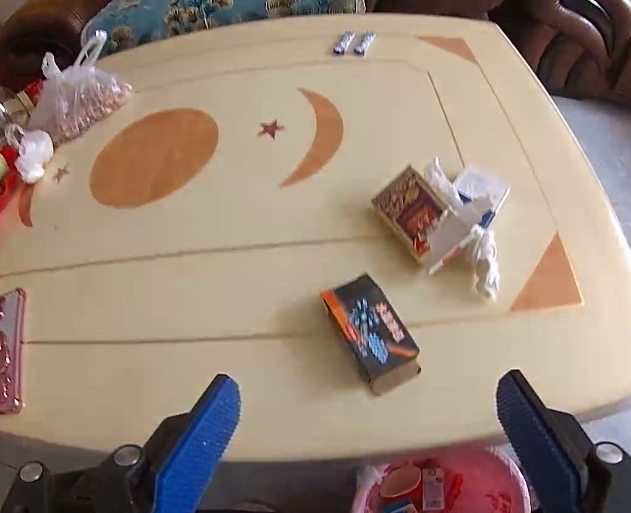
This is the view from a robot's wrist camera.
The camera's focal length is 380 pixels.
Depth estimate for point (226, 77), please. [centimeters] 58.3 centimeters.
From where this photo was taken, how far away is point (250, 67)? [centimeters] 59.4 centimeters.
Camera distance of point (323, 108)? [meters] 0.517 meters.
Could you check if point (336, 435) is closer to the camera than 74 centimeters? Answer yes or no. Yes.
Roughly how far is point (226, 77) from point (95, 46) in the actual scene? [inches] 9.5 inches.
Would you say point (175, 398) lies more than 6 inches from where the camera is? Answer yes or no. Yes.
